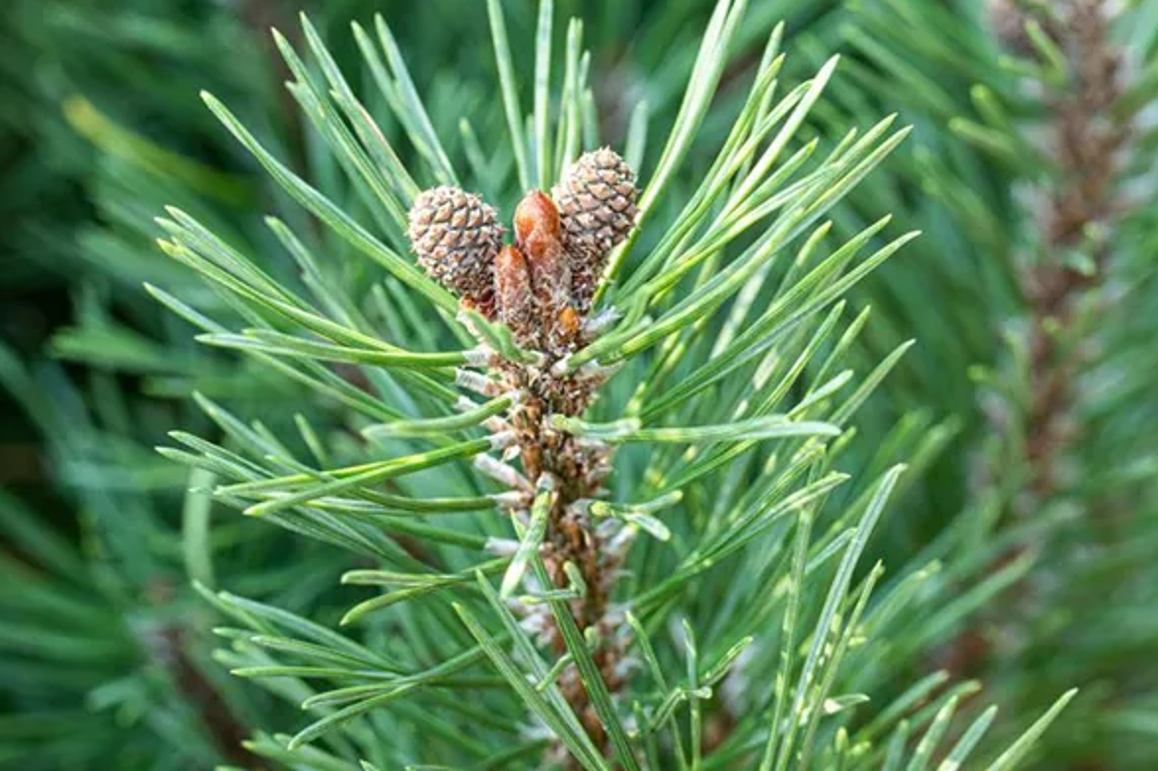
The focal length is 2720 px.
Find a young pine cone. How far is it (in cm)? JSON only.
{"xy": [594, 213], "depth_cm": 35.5}
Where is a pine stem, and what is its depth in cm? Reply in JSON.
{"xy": [1064, 247], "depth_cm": 45.6}
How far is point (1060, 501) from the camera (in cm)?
46.1
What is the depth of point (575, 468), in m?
0.372
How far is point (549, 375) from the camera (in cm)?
36.2
